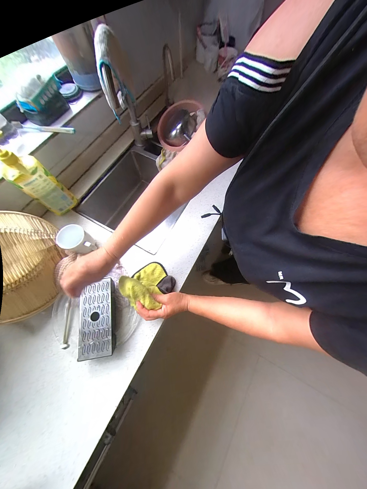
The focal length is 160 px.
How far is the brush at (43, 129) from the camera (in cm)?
50.5
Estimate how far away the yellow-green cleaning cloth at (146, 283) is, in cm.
44.1
